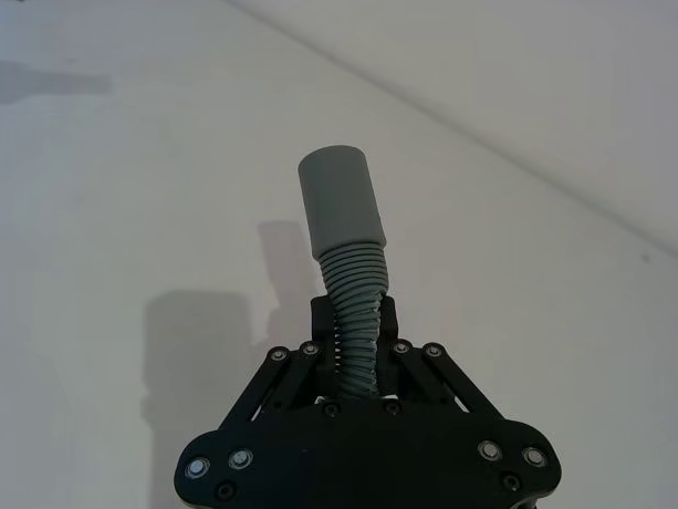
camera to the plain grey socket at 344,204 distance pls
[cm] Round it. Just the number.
17

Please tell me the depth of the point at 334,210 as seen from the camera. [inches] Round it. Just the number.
7

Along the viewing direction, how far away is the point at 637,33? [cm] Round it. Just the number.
43

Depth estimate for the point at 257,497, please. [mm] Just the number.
95

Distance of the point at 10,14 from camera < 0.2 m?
No

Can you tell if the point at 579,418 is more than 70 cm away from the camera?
No

